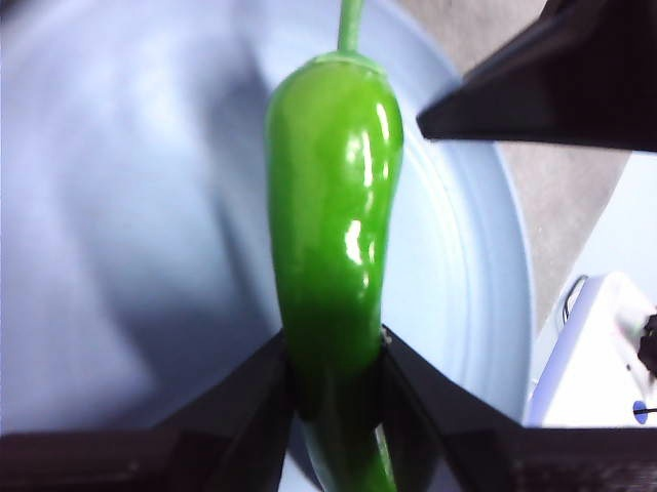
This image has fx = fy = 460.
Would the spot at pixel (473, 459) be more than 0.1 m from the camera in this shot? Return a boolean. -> False
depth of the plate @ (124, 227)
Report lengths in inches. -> It's about 5.5 in away.
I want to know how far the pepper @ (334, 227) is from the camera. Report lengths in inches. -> It's about 3.8 in away.
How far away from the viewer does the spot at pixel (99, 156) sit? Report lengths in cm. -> Its depth is about 13.8 cm.
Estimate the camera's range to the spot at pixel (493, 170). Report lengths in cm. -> That's 21.0 cm.
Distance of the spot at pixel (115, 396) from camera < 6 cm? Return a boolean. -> False
